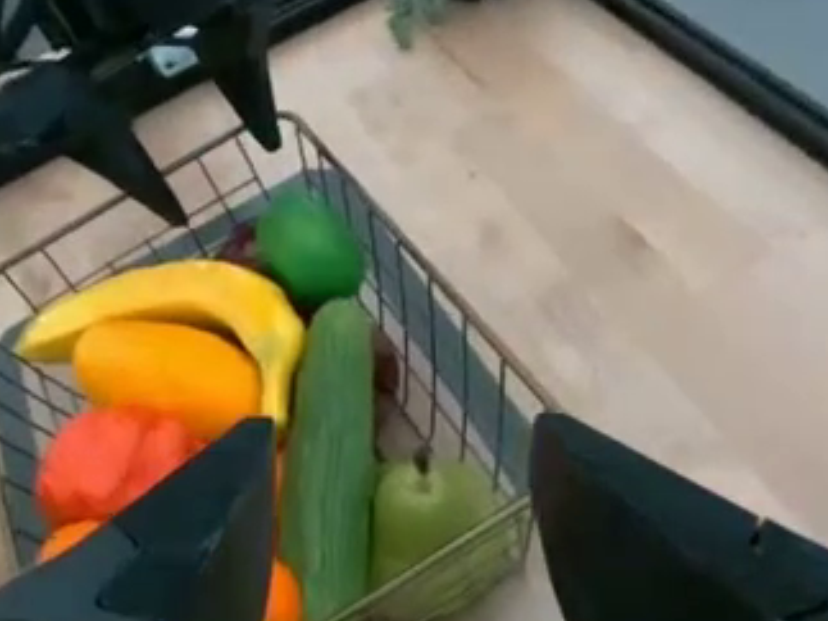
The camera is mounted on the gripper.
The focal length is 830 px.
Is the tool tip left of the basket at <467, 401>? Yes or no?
Yes
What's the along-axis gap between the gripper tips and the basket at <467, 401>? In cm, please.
Approximately 32.3 cm
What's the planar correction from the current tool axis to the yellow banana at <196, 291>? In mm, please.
76 mm left, 89 mm down
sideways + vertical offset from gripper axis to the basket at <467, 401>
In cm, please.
7.1 cm right, 16.0 cm down
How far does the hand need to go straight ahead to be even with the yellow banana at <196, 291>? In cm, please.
Approximately 30.9 cm
